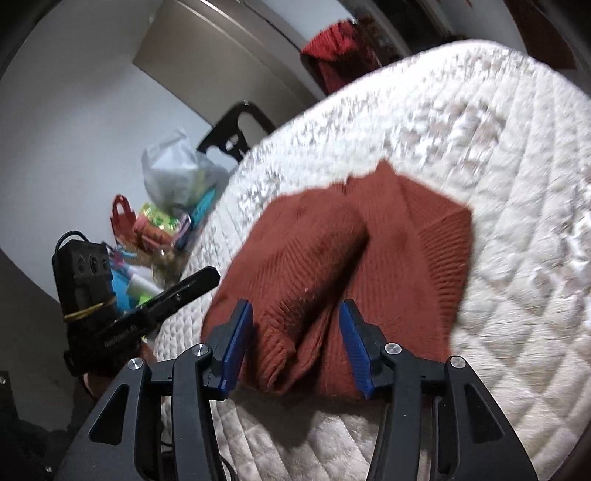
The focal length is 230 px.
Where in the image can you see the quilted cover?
(499, 148)

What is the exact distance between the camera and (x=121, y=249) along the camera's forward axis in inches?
22.11

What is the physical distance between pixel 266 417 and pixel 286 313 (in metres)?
0.108

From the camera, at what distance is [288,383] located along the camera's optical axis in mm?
104

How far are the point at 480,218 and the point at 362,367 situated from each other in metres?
0.129

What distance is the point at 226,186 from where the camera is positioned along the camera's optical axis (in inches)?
28.19

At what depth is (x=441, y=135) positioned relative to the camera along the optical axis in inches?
6.95

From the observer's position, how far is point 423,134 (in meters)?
0.198

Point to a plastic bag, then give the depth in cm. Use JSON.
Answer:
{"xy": [177, 174], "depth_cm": 81.2}

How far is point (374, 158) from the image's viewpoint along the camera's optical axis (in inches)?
9.33

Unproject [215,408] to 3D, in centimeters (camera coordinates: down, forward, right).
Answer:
(17.2, 18.9, -8.3)

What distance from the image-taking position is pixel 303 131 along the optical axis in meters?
0.472

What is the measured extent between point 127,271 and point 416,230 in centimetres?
75.0

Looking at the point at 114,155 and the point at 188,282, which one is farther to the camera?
the point at 114,155

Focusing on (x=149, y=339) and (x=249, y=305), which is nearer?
(x=249, y=305)

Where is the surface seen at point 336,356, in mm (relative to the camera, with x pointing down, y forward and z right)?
(59, 113, 24)

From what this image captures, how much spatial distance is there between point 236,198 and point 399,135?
39.2 centimetres

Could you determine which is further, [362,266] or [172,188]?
[172,188]

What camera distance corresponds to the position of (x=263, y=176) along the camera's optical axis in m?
0.472
